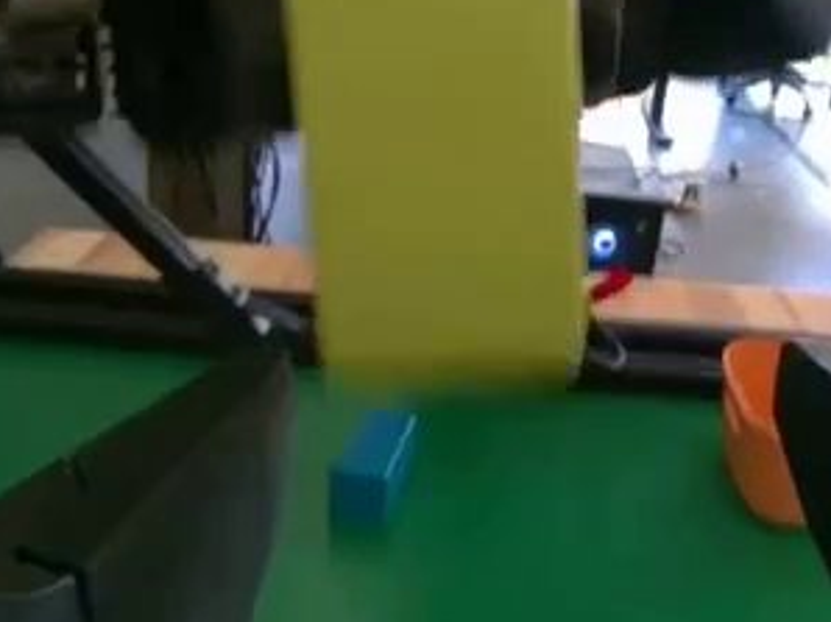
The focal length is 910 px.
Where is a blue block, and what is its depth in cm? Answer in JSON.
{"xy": [369, 469], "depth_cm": 44.4}
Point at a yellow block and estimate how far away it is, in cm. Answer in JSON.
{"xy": [467, 51], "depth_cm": 8.3}
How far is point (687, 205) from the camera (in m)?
3.37
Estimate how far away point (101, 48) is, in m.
0.18
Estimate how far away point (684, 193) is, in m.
3.45
